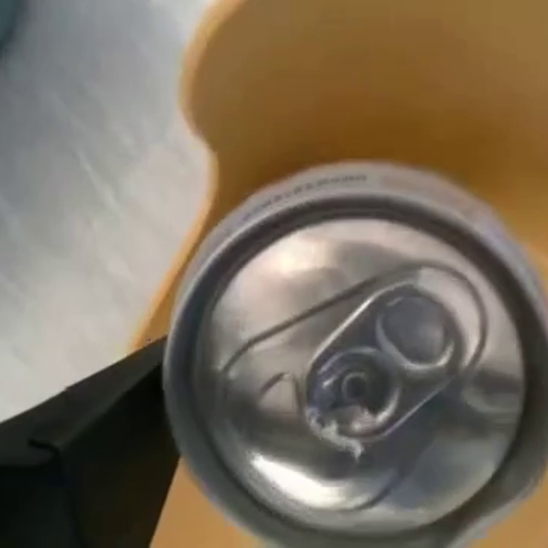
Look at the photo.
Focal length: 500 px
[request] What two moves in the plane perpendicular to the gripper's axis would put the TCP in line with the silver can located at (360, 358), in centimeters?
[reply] Go 0.5 centimetres to the left and 1.9 centimetres up.
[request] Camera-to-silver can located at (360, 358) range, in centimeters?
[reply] Maybe 7.2 centimetres.
